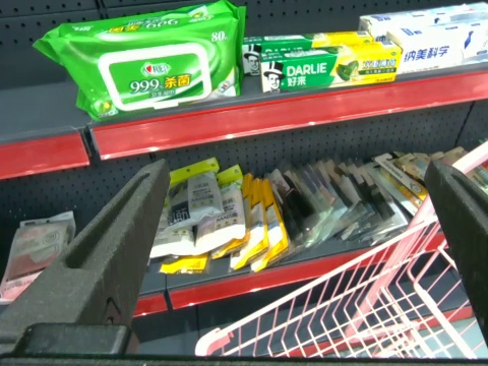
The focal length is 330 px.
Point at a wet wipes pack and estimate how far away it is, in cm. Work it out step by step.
Location: (155, 60)
Opposite edges: (71, 73), (241, 47)
Span in pixels = √((241 − 71)² + (73 − 47)²) = 172 px
Actual span ≈ 18.7 cm
Depth = focal length × actual span ÷ span in pixels = 330 × 18.7 ÷ 172 = 35.9 cm
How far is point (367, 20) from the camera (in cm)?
47.9
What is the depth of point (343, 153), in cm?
91.8
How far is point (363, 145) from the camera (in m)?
0.920
